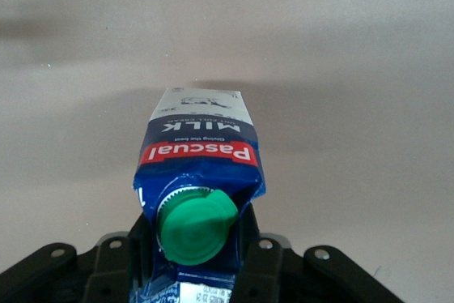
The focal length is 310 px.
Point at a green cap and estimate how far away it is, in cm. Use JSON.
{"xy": [195, 221], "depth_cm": 13.0}
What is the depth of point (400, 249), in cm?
46.0
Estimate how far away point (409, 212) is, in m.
0.446
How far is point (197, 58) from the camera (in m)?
0.372
